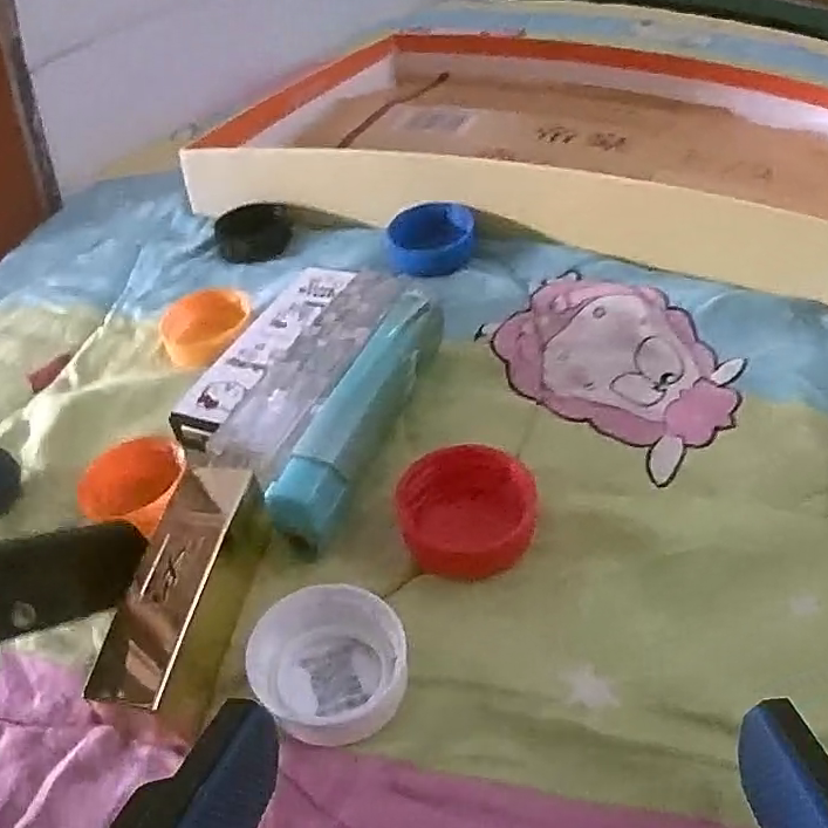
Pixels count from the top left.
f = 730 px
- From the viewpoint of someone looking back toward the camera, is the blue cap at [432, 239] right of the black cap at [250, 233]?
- No
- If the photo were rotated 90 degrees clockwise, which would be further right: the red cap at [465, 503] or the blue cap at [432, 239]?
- The blue cap
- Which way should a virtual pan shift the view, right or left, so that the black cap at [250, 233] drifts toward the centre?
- Left
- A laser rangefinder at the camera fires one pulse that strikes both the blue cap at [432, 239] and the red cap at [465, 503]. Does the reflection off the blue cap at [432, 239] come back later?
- Yes
